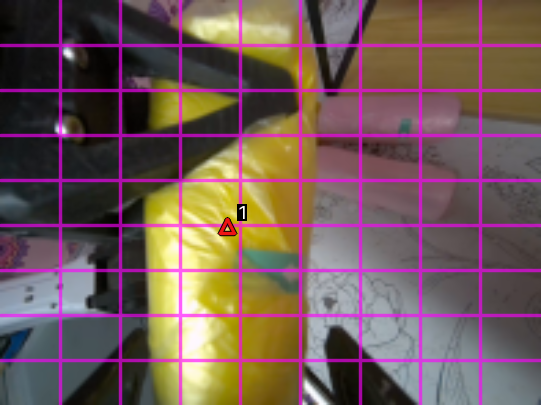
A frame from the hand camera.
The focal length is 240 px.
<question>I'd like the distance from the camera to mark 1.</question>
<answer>about 7.0 centimeters</answer>
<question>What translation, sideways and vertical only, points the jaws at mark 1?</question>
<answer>0.3 centimeters to the left / 5.2 centimeters up</answer>
